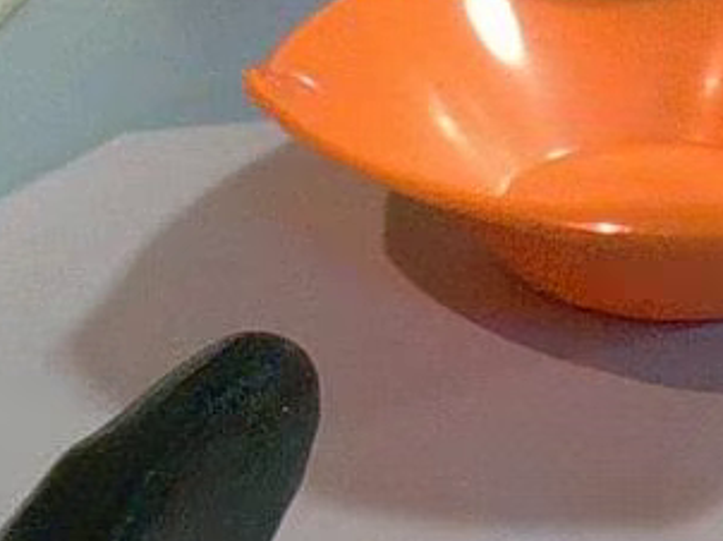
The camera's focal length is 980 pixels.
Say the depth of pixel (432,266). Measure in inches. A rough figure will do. 9
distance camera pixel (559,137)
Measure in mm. 274
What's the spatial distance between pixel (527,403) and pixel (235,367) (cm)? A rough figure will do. 11
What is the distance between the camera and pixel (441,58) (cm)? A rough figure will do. 27
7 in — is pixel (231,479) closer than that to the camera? yes
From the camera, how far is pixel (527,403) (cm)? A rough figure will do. 19
